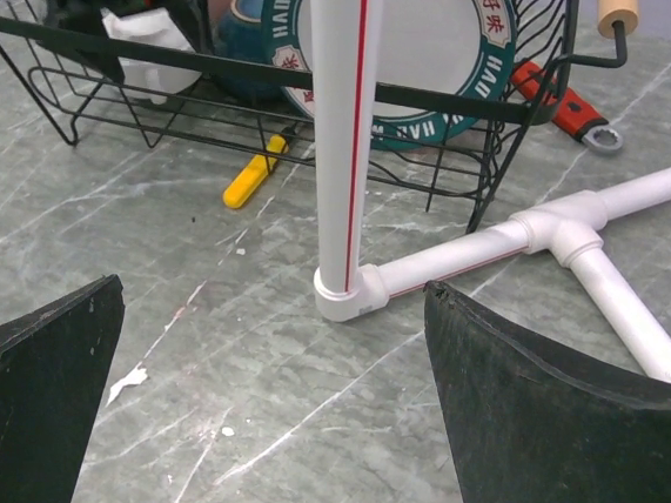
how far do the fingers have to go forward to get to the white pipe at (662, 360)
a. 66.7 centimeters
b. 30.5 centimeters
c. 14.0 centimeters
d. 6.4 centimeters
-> d. 6.4 centimeters
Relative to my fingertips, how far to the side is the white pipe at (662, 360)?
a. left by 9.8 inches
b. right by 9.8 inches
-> b. right by 9.8 inches
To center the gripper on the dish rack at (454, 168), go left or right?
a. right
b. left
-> a. right
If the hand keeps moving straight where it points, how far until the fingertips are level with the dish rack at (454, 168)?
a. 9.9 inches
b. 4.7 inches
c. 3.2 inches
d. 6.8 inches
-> a. 9.9 inches
